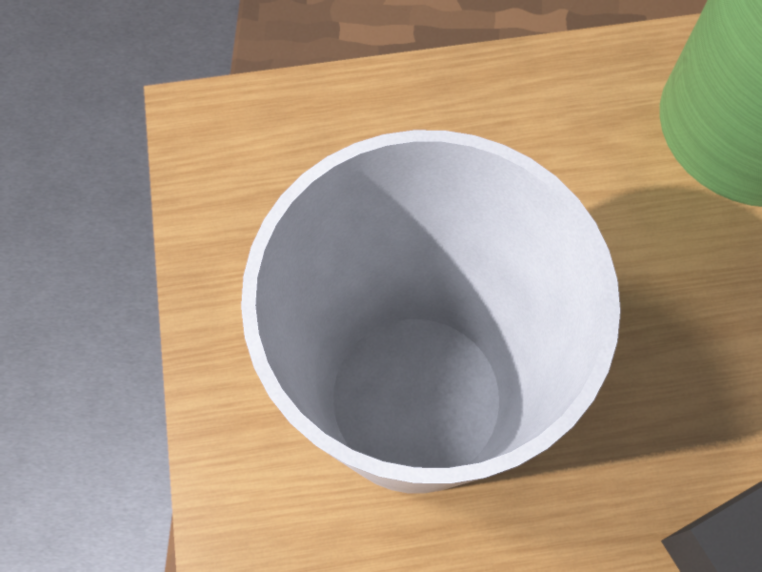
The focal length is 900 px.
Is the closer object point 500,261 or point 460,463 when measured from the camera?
point 500,261

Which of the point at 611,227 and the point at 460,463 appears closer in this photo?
the point at 460,463

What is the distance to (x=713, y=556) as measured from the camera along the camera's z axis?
0.762 ft

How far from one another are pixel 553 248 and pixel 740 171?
108 mm

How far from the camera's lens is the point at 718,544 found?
9.19 inches

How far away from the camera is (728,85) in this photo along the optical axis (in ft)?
0.864

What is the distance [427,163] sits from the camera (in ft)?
0.696

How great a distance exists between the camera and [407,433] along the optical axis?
10.55 inches

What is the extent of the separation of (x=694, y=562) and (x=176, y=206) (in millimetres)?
193

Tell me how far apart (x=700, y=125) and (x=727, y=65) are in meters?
0.028

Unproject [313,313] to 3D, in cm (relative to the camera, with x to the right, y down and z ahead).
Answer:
(-1.8, 0.7, 23.8)

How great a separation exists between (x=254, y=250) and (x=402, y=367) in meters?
0.093

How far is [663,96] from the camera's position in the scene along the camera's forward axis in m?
0.311

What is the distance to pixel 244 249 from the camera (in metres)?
0.295

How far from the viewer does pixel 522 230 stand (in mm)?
219

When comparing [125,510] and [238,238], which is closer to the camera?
[238,238]

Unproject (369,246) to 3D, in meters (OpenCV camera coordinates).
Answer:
(-0.003, -0.011, 0.238)
